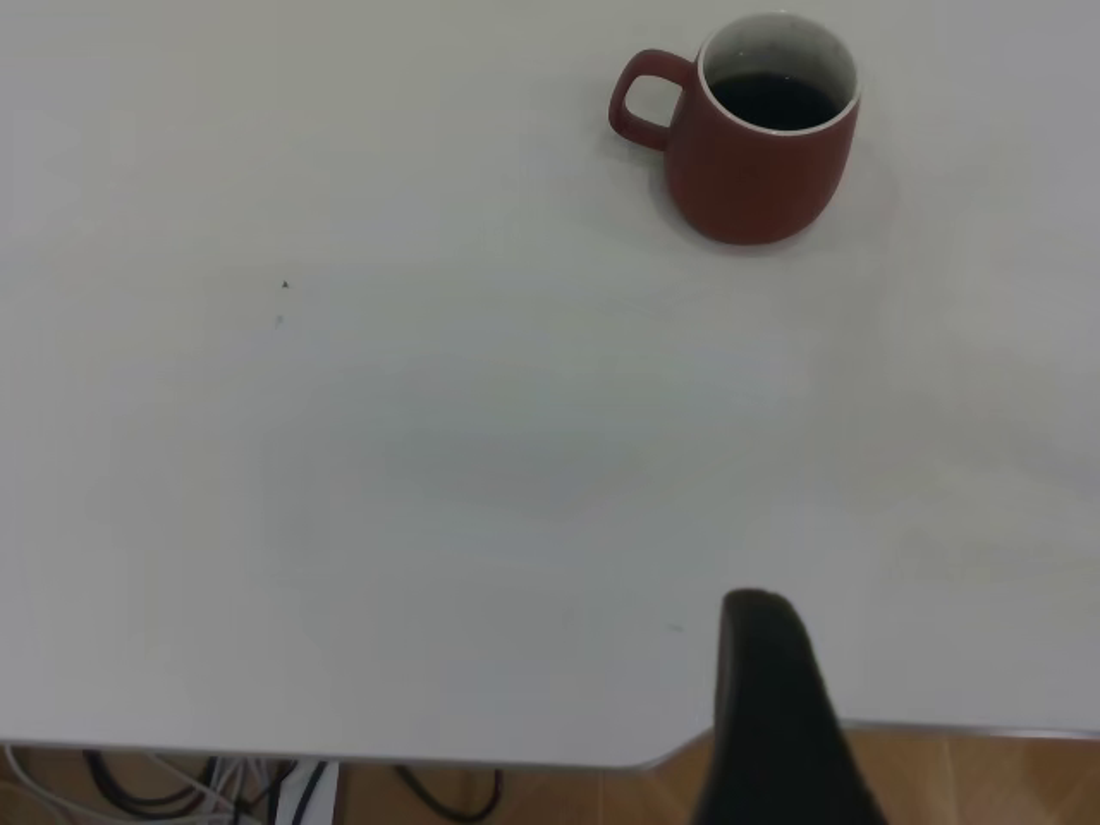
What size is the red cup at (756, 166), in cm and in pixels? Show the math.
True span: about 10.6 cm
Opposite edges: (713, 36), (780, 239)
Apparent span = sqrt((780 - 713)^2 + (239 - 36)^2) = 214 px
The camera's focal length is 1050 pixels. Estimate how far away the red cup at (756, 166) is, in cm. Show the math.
Depth = focal length * true span / apparent span = 1050 * 10.6 / 214 = 52.0 cm
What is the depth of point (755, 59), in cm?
52.9
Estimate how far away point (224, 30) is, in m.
0.629
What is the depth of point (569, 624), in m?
0.477
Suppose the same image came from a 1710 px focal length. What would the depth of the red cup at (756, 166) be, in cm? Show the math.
Depth = focal length * true span / apparent span = 1710 * 10.6 / 214 = 84.7 cm
